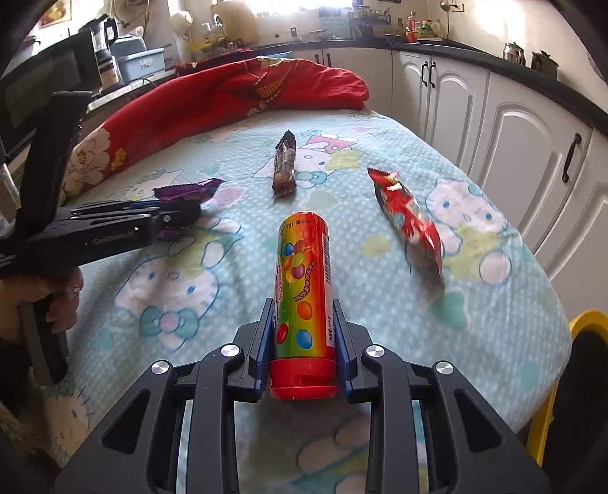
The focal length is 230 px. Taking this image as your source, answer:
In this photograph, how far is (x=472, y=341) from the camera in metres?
0.097

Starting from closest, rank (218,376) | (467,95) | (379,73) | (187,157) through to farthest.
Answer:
(218,376), (187,157), (467,95), (379,73)

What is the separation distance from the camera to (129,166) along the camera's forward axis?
1.106ft

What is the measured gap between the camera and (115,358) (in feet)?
0.360

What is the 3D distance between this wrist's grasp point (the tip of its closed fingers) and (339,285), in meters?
0.026

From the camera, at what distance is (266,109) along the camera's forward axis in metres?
0.392

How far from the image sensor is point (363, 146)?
234 mm

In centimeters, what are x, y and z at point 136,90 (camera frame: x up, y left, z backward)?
(70.2, 73.0, -64.2)

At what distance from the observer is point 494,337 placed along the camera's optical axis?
94 mm

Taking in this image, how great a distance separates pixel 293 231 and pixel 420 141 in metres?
0.235

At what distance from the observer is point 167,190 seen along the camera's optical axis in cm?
16.5

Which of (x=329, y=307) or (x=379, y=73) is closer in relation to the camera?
(x=329, y=307)

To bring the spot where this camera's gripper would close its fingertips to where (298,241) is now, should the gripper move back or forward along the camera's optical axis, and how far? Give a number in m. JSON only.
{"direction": "back", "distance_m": 0.019}

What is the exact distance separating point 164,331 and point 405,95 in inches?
55.02

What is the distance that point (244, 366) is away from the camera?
0.073 metres

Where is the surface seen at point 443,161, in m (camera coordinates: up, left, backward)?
(0.096, -0.153, -0.206)

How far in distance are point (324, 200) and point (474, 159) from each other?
0.765 meters

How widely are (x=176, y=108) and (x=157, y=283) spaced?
0.354 metres

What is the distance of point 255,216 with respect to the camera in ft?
0.597

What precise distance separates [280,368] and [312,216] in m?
0.075

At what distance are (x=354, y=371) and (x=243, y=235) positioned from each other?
12.7 centimetres

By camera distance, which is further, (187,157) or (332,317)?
(187,157)

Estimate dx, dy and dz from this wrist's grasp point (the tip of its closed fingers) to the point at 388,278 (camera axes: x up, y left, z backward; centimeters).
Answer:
(1.9, -5.0, -0.4)

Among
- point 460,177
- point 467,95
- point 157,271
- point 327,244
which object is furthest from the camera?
point 467,95

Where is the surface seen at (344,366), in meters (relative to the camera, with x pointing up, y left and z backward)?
(-0.041, -0.015, -0.074)

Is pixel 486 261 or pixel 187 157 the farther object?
pixel 187 157

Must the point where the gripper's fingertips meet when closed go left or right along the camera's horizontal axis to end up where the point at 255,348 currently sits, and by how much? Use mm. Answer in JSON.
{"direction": "left", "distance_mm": 19}
